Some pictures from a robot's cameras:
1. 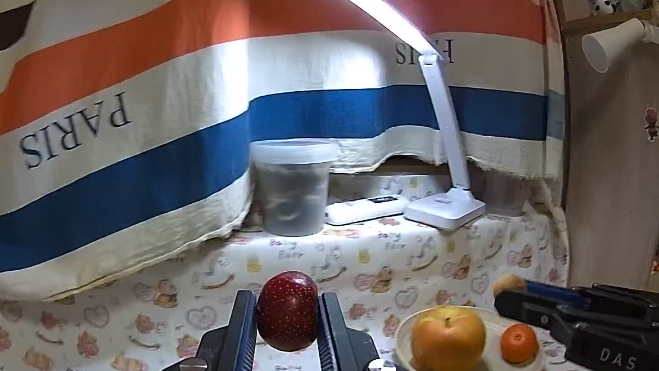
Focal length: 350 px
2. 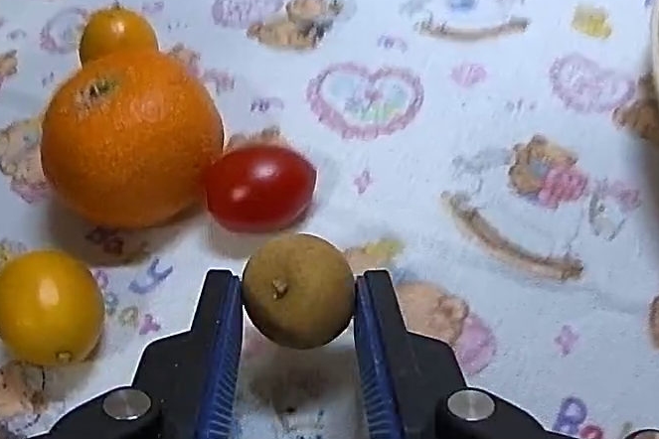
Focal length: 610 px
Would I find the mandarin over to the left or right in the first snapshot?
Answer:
Right
